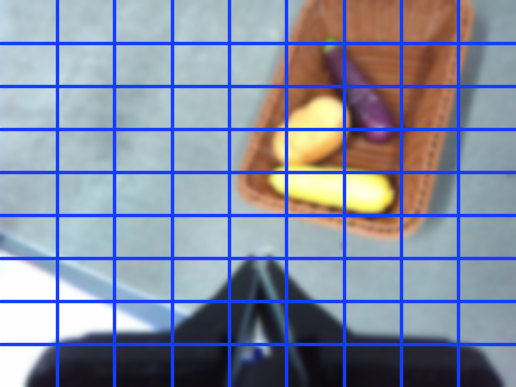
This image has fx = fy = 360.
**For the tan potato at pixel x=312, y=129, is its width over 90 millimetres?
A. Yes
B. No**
B. No

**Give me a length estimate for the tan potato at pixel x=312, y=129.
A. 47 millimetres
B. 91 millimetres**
B. 91 millimetres

